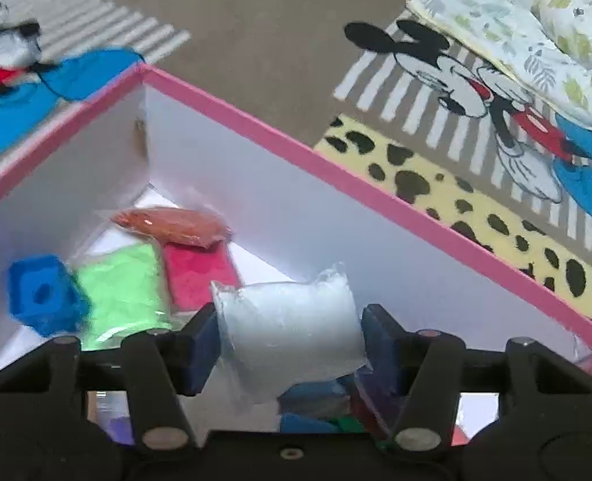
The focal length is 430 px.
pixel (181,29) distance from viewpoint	39.3 cm
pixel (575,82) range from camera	44.4 cm
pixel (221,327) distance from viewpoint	12.2 cm
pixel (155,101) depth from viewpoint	20.9 cm
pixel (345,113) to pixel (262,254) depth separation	11.0 cm
